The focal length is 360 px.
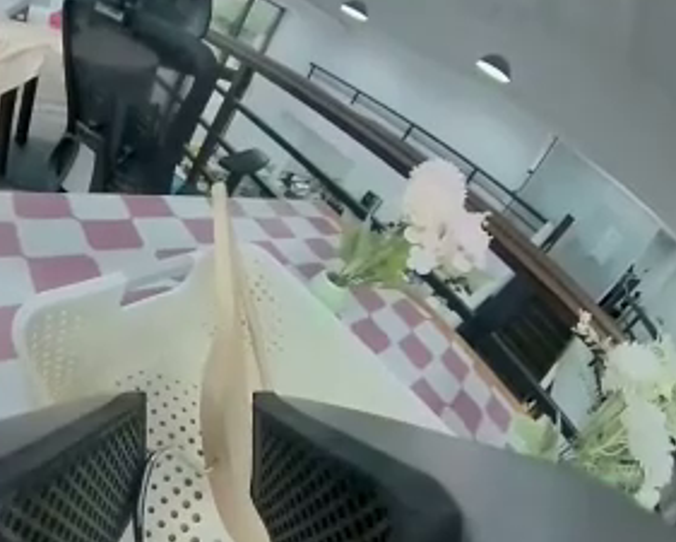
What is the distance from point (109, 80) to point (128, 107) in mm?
88

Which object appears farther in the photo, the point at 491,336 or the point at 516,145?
the point at 516,145

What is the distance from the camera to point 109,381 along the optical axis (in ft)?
1.009

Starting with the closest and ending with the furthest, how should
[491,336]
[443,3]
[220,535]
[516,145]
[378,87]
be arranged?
[220,535] → [491,336] → [443,3] → [516,145] → [378,87]

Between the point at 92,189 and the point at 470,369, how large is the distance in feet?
3.410

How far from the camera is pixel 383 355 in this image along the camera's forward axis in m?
0.671

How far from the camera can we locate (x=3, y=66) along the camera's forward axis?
2.545ft

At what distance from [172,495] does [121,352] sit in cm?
13.8

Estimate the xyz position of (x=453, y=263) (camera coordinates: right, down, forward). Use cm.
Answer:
(11.7, -0.6, 39.1)

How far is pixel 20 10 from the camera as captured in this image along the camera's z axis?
0.921 meters

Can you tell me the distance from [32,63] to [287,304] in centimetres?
128.3

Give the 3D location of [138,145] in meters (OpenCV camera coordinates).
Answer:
(-0.510, -0.331, 0.823)

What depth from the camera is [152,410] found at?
328 millimetres

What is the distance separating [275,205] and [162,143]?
0.319 metres

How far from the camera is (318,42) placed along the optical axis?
23.024ft

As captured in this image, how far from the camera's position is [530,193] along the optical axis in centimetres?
636.4

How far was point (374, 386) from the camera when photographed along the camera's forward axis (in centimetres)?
36.5

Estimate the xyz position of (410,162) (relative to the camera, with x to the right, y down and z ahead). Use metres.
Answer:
(0.221, -0.308, 1.093)

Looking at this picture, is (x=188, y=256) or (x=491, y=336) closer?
(x=188, y=256)

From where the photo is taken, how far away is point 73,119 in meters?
0.815

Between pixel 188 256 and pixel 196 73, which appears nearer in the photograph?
pixel 188 256

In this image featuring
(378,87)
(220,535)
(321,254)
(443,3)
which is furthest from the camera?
(378,87)

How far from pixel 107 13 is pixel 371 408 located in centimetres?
87.1
